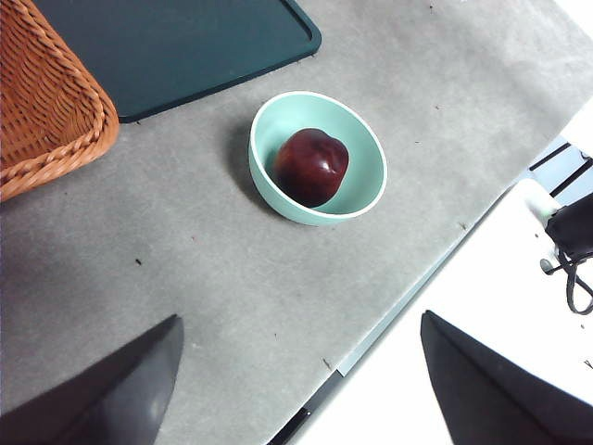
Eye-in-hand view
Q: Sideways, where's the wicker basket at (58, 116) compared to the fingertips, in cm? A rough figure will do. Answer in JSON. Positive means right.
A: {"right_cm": -17}
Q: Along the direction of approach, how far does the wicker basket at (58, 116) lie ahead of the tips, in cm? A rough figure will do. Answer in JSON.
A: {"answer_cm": 19}
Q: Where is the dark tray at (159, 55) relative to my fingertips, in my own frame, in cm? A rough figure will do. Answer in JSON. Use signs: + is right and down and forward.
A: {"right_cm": -13, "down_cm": -8, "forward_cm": 31}
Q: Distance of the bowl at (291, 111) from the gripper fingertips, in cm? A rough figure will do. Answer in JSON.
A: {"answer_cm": 28}
